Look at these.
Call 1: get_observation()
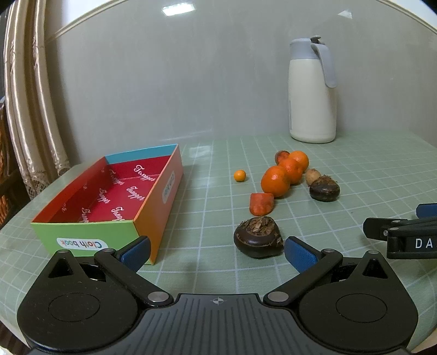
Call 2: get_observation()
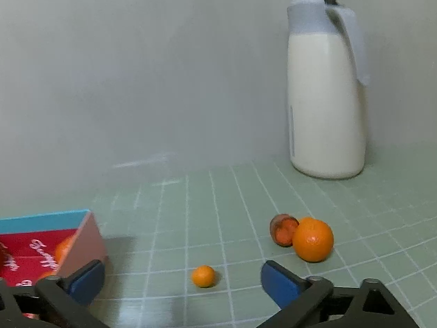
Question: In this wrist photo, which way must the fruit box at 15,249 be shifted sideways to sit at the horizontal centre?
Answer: Right.

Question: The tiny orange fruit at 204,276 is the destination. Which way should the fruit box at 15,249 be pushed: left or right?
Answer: Right.

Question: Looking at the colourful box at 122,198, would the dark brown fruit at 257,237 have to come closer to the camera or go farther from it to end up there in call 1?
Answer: Farther.

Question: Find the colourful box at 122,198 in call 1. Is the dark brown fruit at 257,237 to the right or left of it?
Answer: Right.

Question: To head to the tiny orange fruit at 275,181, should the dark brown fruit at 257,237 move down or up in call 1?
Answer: Up.

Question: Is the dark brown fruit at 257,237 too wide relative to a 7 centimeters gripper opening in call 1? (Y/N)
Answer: N.

